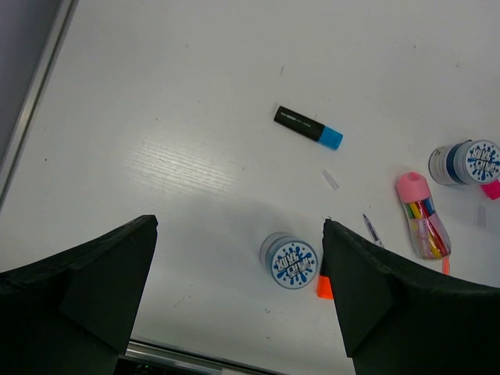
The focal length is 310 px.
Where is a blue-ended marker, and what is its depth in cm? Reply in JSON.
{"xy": [306, 126], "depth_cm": 44.7}
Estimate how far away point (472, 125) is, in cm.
50.4
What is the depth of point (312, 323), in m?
0.46
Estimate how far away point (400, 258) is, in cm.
9.4
